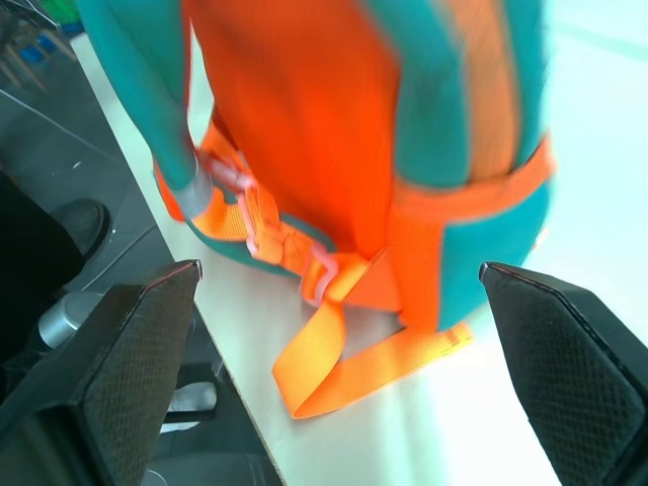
<question>Tell me whether pixel x=555, y=415 is closer to the camera than pixel x=493, y=273.
A. Yes
B. No</question>
<answer>A</answer>
<question>From this vantage point, how far off is pixel x=644, y=354?
A. 0.214 m
B. 0.115 m
C. 0.062 m
D. 0.398 m</question>
<answer>C</answer>
<question>depth of pixel x=122, y=399
A. 0.063 m
B. 0.123 m</question>
<answer>A</answer>
<question>depth from camera for pixel x=595, y=358
A. 0.301 m
B. 0.661 m
C. 0.137 m
D. 0.062 m</question>
<answer>D</answer>
<question>What's the z-distance of pixel x=123, y=409 from the camera?
A. 0.094 m
B. 0.063 m</question>
<answer>B</answer>
<question>What is the direct line distance between pixel x=122, y=399 and pixel x=644, y=354?
A. 0.166 m
B. 0.083 m</question>
<answer>B</answer>
<question>From the camera, how far is pixel x=602, y=469?
A. 0.033 m
B. 0.120 m
C. 0.063 m
D. 0.017 m</question>
<answer>C</answer>
